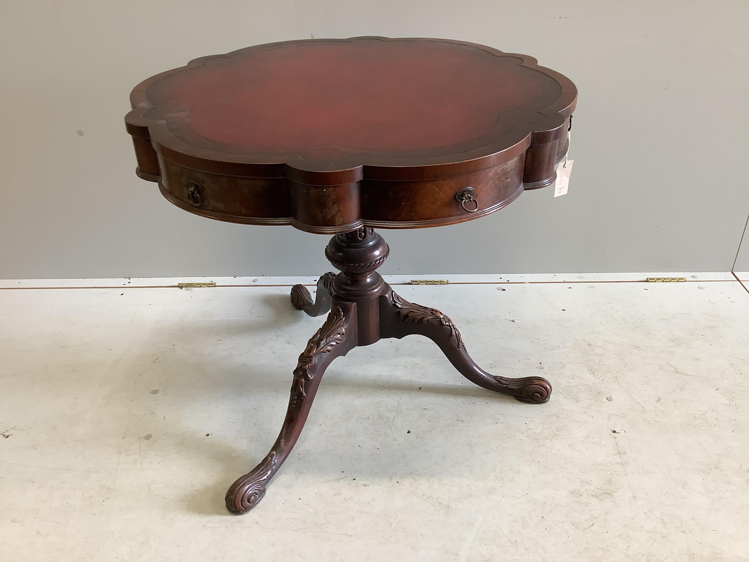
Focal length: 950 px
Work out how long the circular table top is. Physically, the circular table top is about 91 cm in length.
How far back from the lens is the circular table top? Along the camera's viewing axis, the circular table top is 193 cm out.
